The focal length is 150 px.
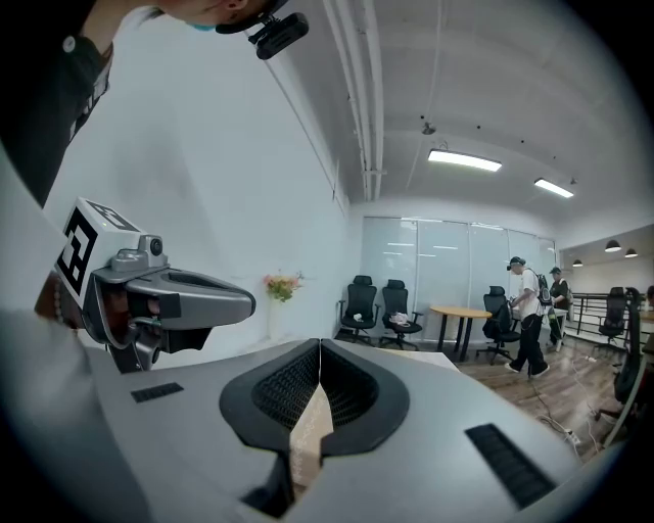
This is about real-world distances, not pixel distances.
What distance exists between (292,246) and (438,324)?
3043 mm

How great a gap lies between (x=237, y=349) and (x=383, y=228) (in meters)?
2.96

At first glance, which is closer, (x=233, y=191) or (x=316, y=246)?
(x=233, y=191)

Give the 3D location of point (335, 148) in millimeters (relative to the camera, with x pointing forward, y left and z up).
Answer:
(1762, -143, 1461)

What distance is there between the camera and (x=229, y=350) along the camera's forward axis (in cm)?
50.7

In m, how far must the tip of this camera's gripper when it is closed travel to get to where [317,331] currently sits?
1.63

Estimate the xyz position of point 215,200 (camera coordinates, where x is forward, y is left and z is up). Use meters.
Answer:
(0.447, 0.375, 0.205)

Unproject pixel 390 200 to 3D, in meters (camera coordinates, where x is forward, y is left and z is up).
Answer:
(2.872, -1.334, 1.208)

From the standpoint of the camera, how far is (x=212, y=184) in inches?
16.69

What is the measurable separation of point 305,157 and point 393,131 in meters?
2.07

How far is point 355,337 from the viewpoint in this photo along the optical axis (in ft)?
7.56

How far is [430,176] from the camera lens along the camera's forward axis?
2663 millimetres

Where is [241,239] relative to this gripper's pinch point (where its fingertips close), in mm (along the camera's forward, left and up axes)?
(480, 332, 139)

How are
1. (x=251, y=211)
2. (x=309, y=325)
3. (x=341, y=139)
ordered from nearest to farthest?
(x=251, y=211) < (x=309, y=325) < (x=341, y=139)

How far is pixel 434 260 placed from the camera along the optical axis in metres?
2.57

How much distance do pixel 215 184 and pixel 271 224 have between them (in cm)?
35.3

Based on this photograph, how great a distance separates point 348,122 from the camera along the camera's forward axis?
189.3 centimetres

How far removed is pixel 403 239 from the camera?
9.070 ft

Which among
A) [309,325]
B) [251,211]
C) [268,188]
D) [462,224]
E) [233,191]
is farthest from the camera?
[462,224]

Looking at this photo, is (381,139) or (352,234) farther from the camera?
(352,234)

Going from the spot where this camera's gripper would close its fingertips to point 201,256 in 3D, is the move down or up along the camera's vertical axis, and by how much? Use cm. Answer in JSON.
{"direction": "up", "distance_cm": 6.5}

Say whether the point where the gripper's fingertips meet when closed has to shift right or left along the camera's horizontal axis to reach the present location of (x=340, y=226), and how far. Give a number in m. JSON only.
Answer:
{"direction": "right", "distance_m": 0.249}

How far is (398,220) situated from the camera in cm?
282.4

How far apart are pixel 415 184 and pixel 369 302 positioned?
8.433 feet

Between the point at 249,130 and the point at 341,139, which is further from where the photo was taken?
the point at 341,139

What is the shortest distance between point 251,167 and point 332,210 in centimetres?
133.4

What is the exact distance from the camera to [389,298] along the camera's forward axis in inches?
99.32
